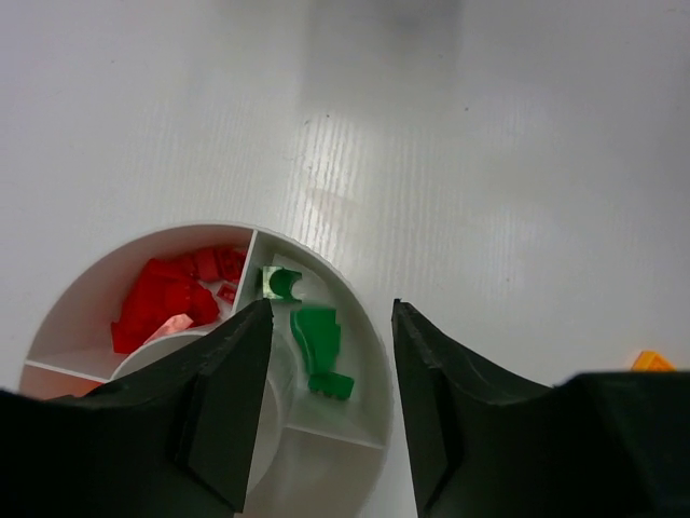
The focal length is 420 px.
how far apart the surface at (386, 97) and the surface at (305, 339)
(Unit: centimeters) Best guess: 17.1 cm.
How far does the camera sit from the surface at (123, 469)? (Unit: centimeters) Around 5.8 cm.
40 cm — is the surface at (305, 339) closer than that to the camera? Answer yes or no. yes
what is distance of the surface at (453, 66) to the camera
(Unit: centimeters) 28.8 cm.
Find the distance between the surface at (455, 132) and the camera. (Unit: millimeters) Close to 283 mm.
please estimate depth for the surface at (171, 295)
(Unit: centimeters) Its depth is about 20.7 cm.
